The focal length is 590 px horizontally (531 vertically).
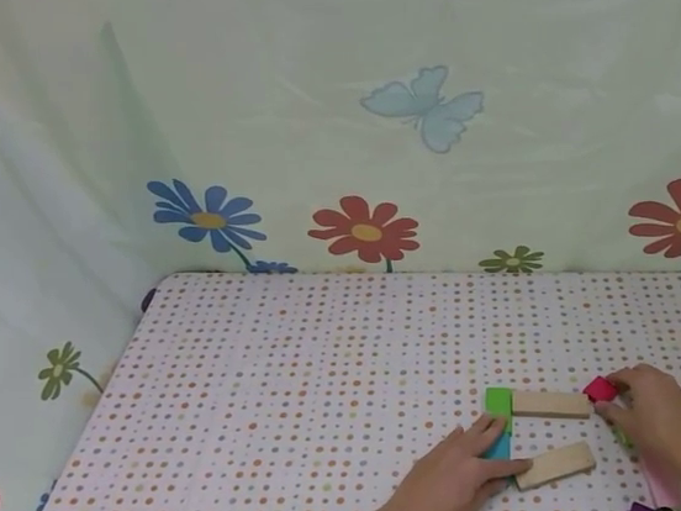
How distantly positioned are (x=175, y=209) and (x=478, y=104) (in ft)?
1.482

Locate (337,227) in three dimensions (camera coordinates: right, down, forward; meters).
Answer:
(-0.003, -0.043, 0.802)

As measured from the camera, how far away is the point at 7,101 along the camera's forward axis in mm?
645

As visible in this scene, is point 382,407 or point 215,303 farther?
point 215,303

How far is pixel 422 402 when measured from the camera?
0.728 metres

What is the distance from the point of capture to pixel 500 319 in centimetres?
78.3

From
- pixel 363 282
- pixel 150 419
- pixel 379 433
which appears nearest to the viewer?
pixel 379 433

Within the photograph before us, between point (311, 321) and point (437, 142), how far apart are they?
0.355m

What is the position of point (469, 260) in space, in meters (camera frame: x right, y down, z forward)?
(0.184, 0.009, 0.826)

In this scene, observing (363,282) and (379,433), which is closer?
(379,433)

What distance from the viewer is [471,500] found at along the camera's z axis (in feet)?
1.850

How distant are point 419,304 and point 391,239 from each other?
11.6 cm

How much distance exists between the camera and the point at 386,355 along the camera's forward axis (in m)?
0.791

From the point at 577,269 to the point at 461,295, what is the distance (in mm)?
176

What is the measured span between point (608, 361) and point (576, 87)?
38.3 cm

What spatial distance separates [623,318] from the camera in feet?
2.431

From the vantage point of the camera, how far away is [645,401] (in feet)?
1.846

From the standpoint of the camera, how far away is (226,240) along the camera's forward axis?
869mm

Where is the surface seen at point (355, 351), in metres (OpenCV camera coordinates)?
(0.022, 0.142, 0.805)

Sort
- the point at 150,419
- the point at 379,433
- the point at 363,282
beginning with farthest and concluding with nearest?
the point at 363,282 → the point at 150,419 → the point at 379,433

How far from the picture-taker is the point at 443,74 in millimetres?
563

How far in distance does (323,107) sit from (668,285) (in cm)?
54.0
